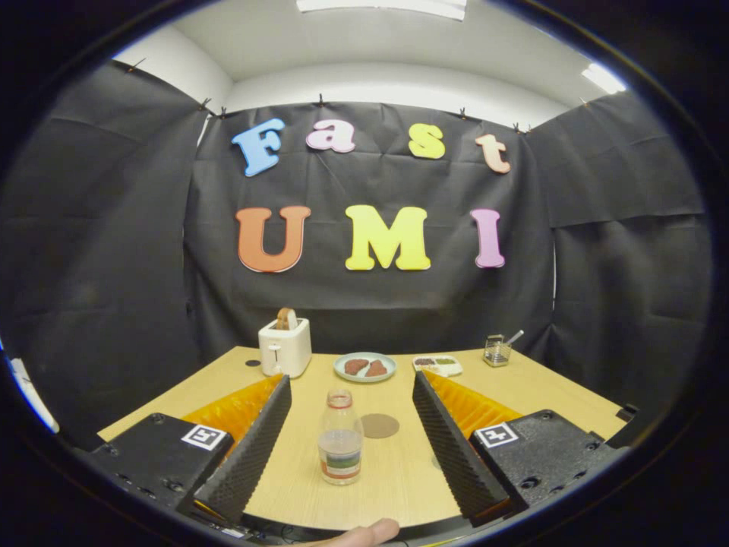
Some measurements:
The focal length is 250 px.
What is the Euclidean distance between the surface at [200, 276] and the bottle located at [340, 438]? Tell me briefly.
Around 99.5 centimeters.
Of the bottle located at [340, 438] and the surface at [427, 282], is the latter farther from the camera? Reply YES or NO.
YES.
Which is nearer in depth, the surface at [200, 276] or the surface at [275, 330]? Answer in a sentence.
The surface at [275, 330] is nearer.
What's the 3D distance the surface at [275, 330] to the surface at [349, 180]? Tell me briefly.
Close to 75.9 centimeters.
Tell me how far into the scene the surface at [349, 180] sits, measured from the camera. Answer in a sentence.
The depth is 100.8 centimeters.
Please tell me the depth of the surface at [528, 220] as seen from the camera. Tell me briefly.
Maybe 106.3 centimeters.
